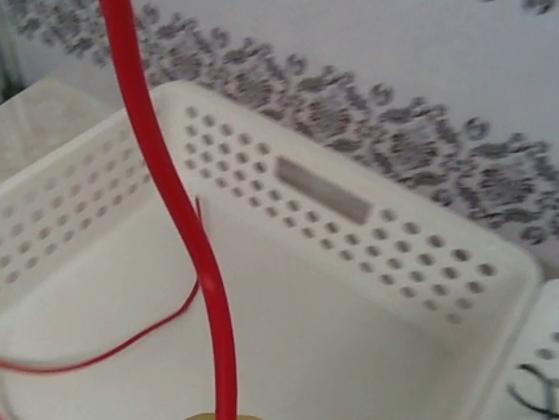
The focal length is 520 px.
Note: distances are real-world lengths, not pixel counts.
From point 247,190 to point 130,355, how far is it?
0.136 metres

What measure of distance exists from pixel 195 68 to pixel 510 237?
250 mm

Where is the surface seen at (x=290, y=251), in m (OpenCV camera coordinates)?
(0.007, 0.029, 0.361)

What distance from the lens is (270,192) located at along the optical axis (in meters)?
0.351

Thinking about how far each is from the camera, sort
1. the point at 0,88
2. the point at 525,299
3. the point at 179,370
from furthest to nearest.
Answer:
1. the point at 0,88
2. the point at 179,370
3. the point at 525,299

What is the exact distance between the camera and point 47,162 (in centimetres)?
28.7

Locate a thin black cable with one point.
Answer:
[541,411]

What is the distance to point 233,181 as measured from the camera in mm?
366

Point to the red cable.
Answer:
(157,146)

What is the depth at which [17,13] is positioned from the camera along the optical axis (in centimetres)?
45.3

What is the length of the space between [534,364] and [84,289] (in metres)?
0.268

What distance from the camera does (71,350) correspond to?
0.961 ft

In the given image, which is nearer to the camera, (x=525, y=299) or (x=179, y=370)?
(x=525, y=299)

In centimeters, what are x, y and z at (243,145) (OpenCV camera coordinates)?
(-2.4, -4.2, 34.4)

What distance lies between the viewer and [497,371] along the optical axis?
22.8 centimetres

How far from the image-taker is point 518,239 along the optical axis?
35.5 centimetres

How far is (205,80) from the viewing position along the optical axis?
0.398m

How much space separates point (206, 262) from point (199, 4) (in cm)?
33.4

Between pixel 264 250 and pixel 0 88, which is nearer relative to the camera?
pixel 264 250
